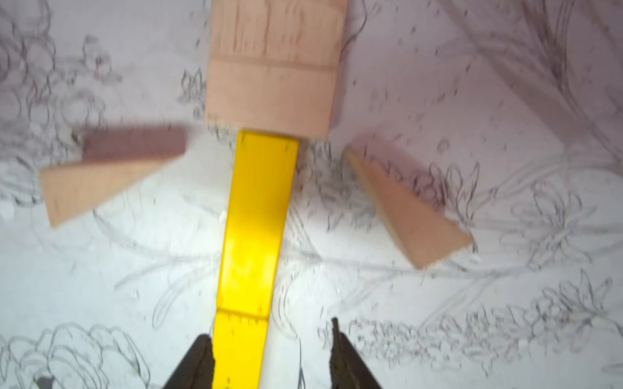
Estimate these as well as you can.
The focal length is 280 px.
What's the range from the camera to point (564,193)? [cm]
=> 16.8 cm.
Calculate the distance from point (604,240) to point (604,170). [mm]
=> 36 mm.
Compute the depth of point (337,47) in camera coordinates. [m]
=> 0.128 m.
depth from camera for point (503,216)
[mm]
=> 167 mm.
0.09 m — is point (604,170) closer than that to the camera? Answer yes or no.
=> No.
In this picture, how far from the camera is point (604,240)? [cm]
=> 17.5 cm.
